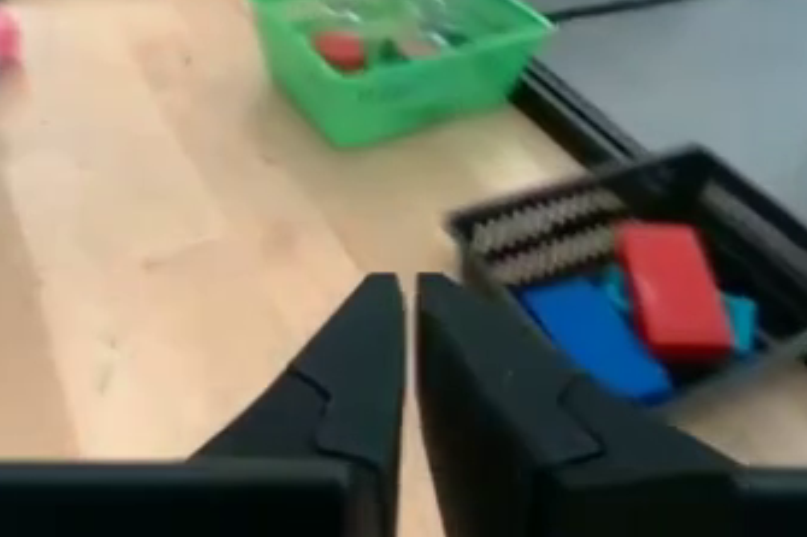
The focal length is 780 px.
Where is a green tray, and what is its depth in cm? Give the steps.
Position in the image: (396, 39)
Edge pixels: (274, 72), (545, 19)
Size in the image = √((545 − 274)² + (72 − 19)²) = 276 px
Physical size ≈ 16.5 cm
Distance from the camera = focal length × physical size ÷ size in the image = 780 × 16.5 ÷ 276 = 46.6 cm
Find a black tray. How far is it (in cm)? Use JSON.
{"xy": [784, 268], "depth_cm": 35.1}
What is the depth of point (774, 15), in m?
2.584
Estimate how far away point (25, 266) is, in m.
0.359
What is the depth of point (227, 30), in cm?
54.2
